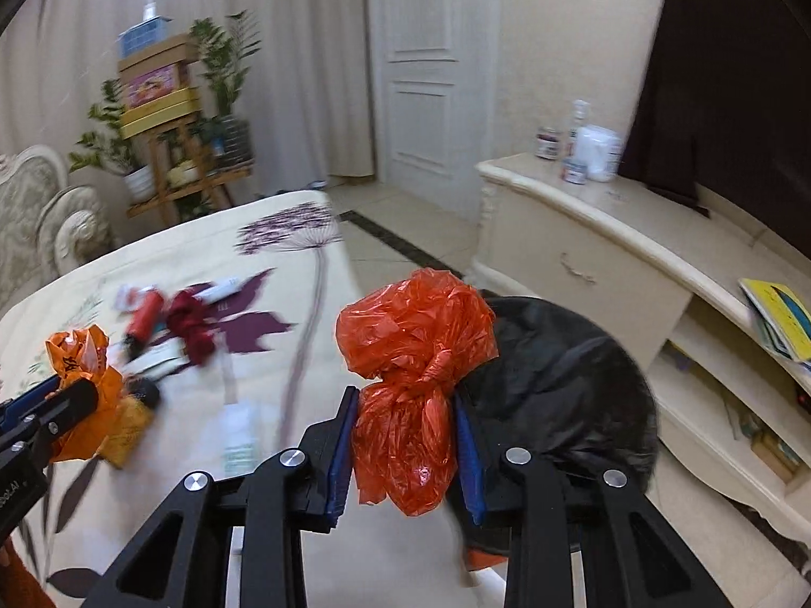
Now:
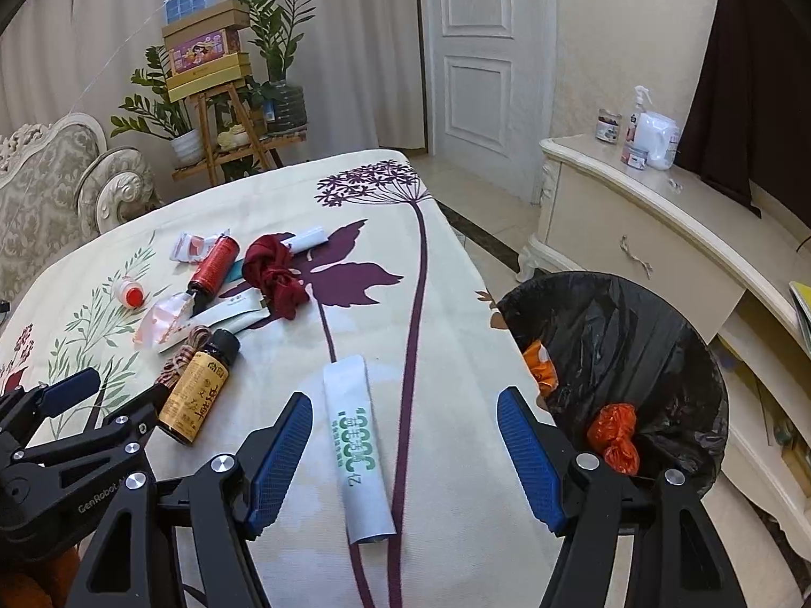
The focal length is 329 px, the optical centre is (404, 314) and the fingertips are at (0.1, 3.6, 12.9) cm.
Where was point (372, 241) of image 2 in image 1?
[274, 289]
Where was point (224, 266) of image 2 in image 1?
[154, 317]
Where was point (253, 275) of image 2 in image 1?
[174, 326]
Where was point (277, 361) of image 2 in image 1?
[189, 403]
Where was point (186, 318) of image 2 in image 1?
[122, 365]
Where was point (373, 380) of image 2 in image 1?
[260, 420]
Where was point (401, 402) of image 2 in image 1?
[276, 441]
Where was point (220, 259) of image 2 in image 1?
[151, 310]
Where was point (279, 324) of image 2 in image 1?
[194, 370]
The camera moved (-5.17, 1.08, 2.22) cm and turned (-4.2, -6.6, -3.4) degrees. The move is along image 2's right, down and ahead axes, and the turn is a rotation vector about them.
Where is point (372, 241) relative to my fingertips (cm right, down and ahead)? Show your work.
Match in image 1: (274, 289)
Lens distortion: too large to triangulate
Depth by eye ≈ 24.7 cm
Right of the camera = (x - centre x) × depth / focal length = (372 - 404) × 24.7 / 329 = -2.4 cm
Down from the camera = (y - centre y) × depth / focal length = (241 - 314) × 24.7 / 329 = -5.5 cm
Offset = (right, down, depth) - fingertips = (-2.4, -5.5, 24.7) - (0.1, 3.6, 12.9) = (-2.5, -9.1, 11.8) cm
Would closing now pinch that exact spot? no
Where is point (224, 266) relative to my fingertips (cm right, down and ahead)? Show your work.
Match in image 1: (154, 317)
Lens distortion: too large to triangulate
Depth by eye ≈ 22.9 cm
Right of the camera ≈ -14.1 cm
Down from the camera ≈ -3.7 cm
Offset = (right, down, depth) - fingertips = (-14.1, -3.7, 22.9) - (0.1, 3.6, 12.9) = (-14.2, -7.3, 10.0) cm
Would closing now pinch that exact spot? no
